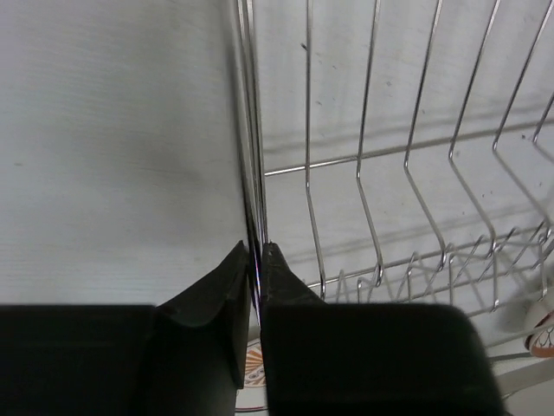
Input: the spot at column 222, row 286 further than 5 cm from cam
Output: Yes.
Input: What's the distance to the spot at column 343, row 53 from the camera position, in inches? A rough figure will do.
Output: Depth: 7 in.
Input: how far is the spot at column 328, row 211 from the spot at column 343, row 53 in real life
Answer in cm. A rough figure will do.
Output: About 11 cm apart.
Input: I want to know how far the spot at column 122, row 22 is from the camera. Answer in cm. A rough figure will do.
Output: Its depth is about 15 cm.
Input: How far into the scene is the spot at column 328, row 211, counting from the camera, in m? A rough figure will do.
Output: Approximately 0.25 m.
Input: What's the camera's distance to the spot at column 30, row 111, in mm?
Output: The camera is 164 mm from the spot at column 30, row 111.
